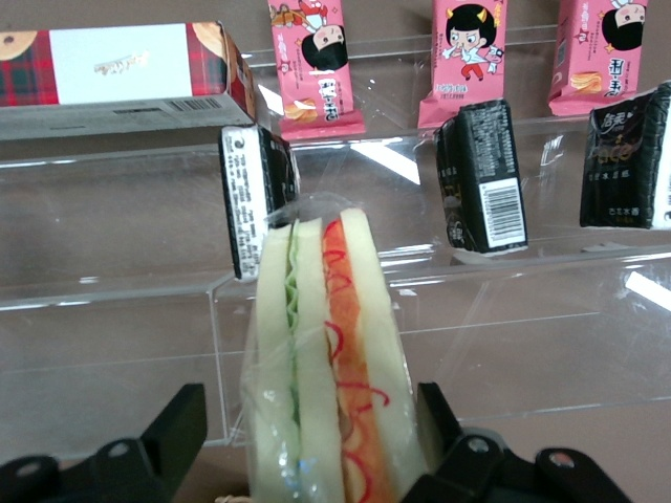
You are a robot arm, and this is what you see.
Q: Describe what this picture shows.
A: A black gripper is positioned around a wrapped sandwich in front of a clear plastic tiered rack holding pink packets, small black packages and a red plaid and white box.
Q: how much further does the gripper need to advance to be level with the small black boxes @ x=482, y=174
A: 5.6 cm.
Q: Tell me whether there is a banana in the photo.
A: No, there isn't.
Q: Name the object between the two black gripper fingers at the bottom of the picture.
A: A wrapped sandwich
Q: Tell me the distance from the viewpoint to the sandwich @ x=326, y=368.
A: 13.6 cm.
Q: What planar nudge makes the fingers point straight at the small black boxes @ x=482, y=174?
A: 8.0 cm right, 8.5 cm up.
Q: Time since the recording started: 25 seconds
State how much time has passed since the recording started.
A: 25 seconds
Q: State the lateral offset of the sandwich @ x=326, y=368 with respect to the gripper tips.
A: 0.5 cm right.
